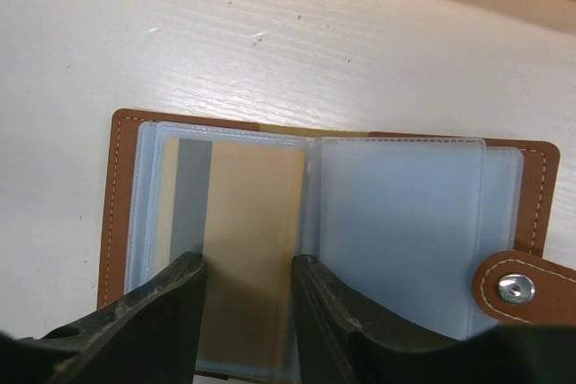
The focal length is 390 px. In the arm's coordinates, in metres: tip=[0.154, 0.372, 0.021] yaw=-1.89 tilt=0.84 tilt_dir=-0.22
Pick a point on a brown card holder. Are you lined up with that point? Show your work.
Brown card holder: at (569, 297)
Spot straight below the gripper: (249, 262)
Offset right in the image ≈ 0.117 m
Offset up in the image ≈ -0.010 m
Image right, in the arm's axes = (cos(yaw), sin(yaw)) = (cos(-1.89), sin(-1.89)) = (-0.314, -0.949)
Image up, in the arm's axes = (-sin(yaw), cos(yaw)) = (0.949, -0.314)
Move = offset right × image right + offset up × image up = 0.117 × (-0.314, -0.949) + (-0.010) × (0.949, -0.314) = (-0.046, -0.108) m
New position = tip + move = (0.154, 0.372) + (-0.046, -0.108) = (0.108, 0.264) m
Length of the move = √((-0.046)² + (-0.108)²) = 0.117 m
Lined up (within 0.02 m)? 0.117 ≥ 0.02, so no
